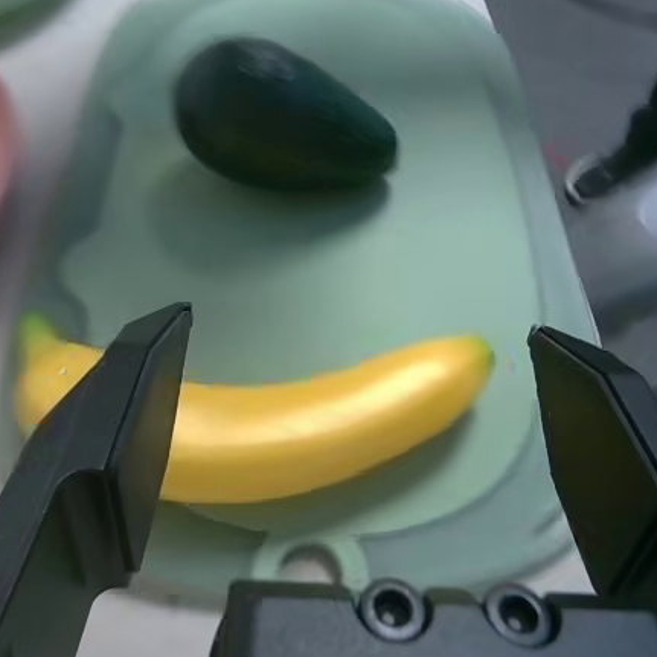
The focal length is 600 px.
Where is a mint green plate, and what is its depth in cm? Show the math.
Location: (302, 285)
Edge pixels: (27, 292), (574, 276)
Size in pixels = √((574 - 27)² + (292 - 276)²) = 547 px
True size ≈ 21.3 cm
Depth = focal length × true size / size in pixels = 600 × 21.3 / 547 = 23.4 cm
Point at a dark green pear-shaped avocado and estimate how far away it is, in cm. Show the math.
Location: (261, 115)
Edge pixels: (182, 73), (376, 178)
Size in pixels = √((376 - 182)² + (178 - 73)²) = 221 px
True size ≈ 8.5 cm
Depth = focal length × true size / size in pixels = 600 × 8.5 / 221 = 23.1 cm
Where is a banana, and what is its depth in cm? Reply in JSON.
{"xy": [278, 439], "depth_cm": 16.7}
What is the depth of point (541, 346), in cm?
11.8
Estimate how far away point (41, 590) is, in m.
0.070
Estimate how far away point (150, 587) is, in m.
0.177
